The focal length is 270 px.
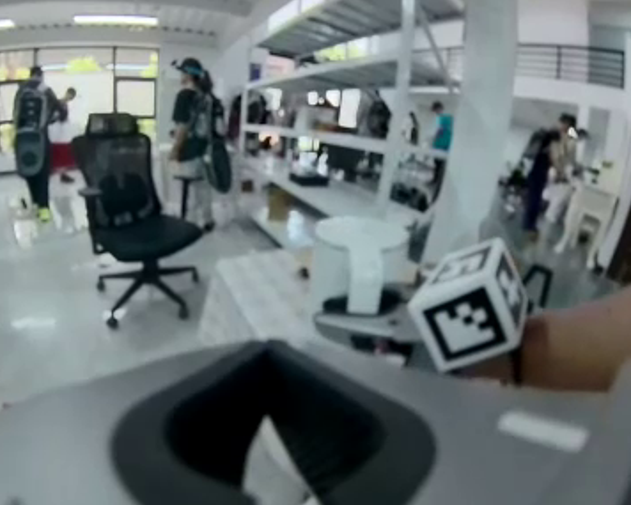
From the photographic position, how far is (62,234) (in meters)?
1.780

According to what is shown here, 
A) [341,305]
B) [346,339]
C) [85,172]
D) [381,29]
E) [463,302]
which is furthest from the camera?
[381,29]

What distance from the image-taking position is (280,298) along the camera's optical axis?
0.667 m

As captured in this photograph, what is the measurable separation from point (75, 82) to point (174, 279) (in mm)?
4793

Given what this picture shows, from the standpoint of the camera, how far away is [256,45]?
2030 millimetres

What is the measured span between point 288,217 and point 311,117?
0.894 m

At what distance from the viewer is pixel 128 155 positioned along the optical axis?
129.1 centimetres

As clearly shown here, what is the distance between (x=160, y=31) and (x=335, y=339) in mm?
5859

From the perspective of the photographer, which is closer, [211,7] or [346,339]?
[346,339]

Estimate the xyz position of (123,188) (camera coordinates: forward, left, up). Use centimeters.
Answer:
(131.1, 115.3, 36.2)

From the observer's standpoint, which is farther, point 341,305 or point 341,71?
point 341,71

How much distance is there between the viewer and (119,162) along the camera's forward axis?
1253 millimetres

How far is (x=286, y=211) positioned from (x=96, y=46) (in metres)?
4.958

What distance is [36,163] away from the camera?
1647 millimetres

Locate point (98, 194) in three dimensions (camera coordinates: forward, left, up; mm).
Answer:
(908, 945, 233)

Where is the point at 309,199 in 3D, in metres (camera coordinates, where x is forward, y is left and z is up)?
(1.692, 0.035, 0.339)

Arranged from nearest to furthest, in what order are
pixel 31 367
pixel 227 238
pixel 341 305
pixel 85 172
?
pixel 341 305, pixel 31 367, pixel 85 172, pixel 227 238

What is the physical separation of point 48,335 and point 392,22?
9.299 feet

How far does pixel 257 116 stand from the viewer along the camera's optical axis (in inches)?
193.01

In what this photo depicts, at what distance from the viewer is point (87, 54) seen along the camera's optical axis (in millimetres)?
2867

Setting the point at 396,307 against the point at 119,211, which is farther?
the point at 119,211

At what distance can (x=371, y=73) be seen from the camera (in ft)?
4.388

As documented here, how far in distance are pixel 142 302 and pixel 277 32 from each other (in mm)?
2284
